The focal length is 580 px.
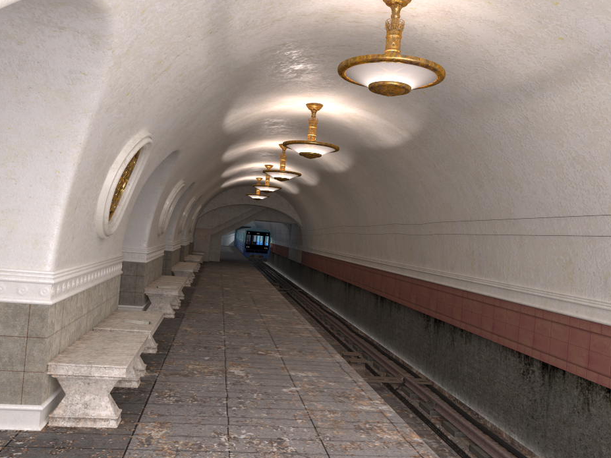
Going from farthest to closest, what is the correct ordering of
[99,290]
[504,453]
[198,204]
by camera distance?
[198,204]
[504,453]
[99,290]

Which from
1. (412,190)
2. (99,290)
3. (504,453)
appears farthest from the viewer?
(412,190)

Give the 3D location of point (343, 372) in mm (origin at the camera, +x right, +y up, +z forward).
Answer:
(477, -1814, 7407)

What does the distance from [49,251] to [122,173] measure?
1786 millimetres

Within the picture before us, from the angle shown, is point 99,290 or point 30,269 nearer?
point 30,269

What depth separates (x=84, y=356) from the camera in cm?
494

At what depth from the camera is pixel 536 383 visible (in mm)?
7946

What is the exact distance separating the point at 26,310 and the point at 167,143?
12.4 ft

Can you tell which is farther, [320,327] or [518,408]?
[320,327]

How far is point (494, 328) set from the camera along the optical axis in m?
9.04

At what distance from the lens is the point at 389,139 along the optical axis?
10847 mm

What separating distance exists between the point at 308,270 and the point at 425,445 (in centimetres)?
2372

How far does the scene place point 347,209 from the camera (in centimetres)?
1854

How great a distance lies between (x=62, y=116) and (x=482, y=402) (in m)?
7.85

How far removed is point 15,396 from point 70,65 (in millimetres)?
2546

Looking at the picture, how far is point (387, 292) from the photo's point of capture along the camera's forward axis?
14.9 metres

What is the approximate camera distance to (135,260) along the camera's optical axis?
1048 cm

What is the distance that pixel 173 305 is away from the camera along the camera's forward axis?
11869 millimetres

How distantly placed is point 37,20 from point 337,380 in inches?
196

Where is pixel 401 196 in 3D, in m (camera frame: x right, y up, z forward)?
(2.10, 0.73, 12.83)

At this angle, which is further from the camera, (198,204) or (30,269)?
(198,204)

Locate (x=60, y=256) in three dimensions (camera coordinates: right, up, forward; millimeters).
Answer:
(-1983, -225, 4767)

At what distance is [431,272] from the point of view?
11828mm
